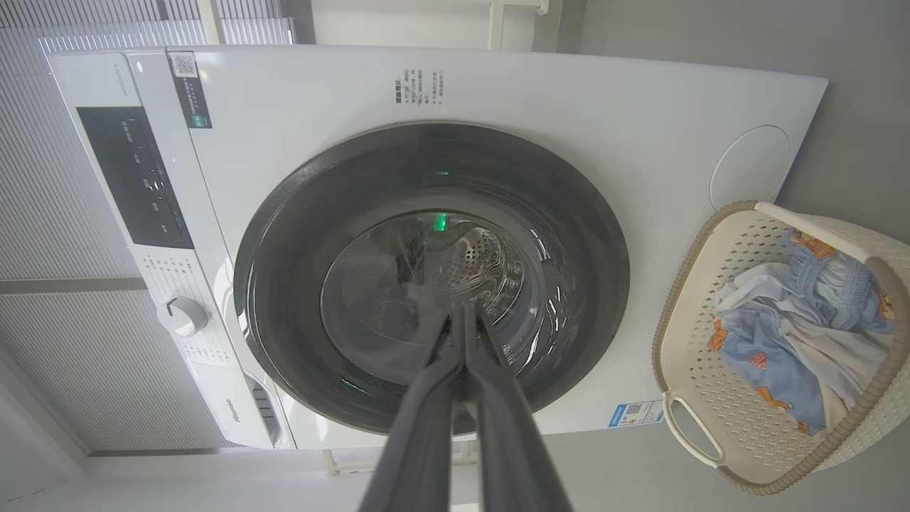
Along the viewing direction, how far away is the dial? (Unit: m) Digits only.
0.433
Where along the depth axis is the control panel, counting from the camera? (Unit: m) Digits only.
0.360
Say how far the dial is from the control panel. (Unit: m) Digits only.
0.169
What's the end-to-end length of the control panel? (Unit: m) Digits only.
0.149
